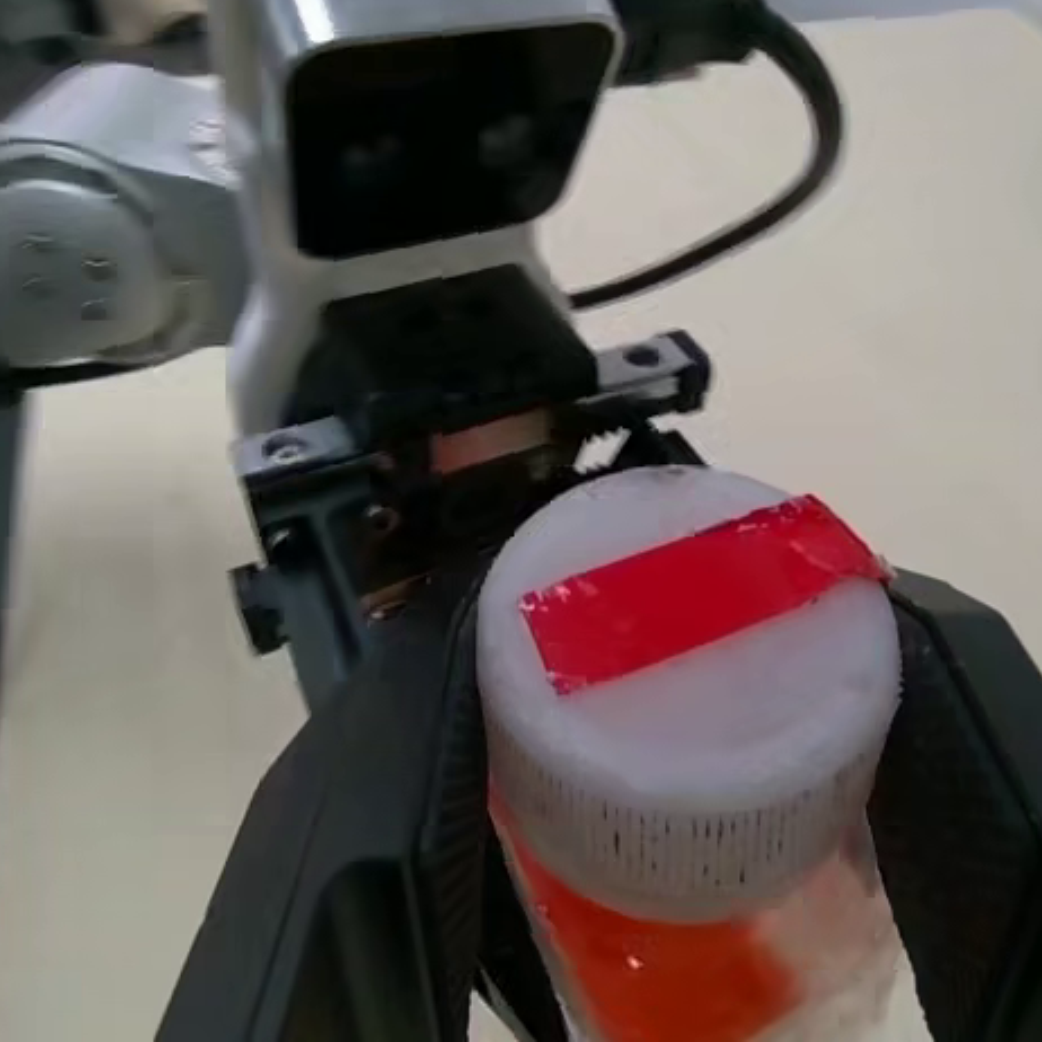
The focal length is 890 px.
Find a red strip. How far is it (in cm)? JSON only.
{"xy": [684, 616], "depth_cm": 7.7}
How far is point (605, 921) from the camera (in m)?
0.080
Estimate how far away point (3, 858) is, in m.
0.249
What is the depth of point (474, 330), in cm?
14.2
